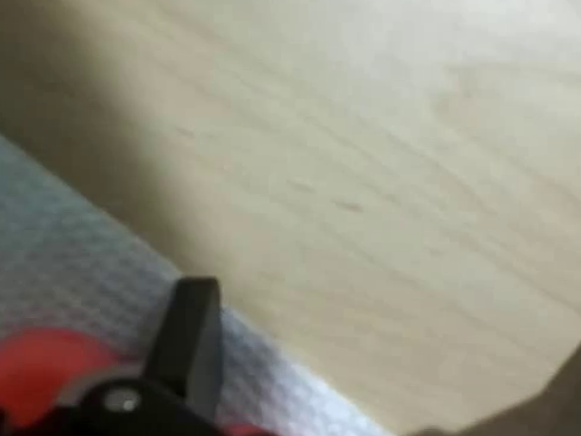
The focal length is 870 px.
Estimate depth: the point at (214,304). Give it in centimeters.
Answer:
14.7 cm
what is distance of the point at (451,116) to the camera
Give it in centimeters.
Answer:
17.1 cm
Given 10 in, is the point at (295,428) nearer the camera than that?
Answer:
yes
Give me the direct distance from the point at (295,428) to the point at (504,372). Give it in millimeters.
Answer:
44 mm
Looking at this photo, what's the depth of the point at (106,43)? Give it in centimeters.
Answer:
16.3 cm
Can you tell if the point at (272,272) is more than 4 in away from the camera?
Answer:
yes
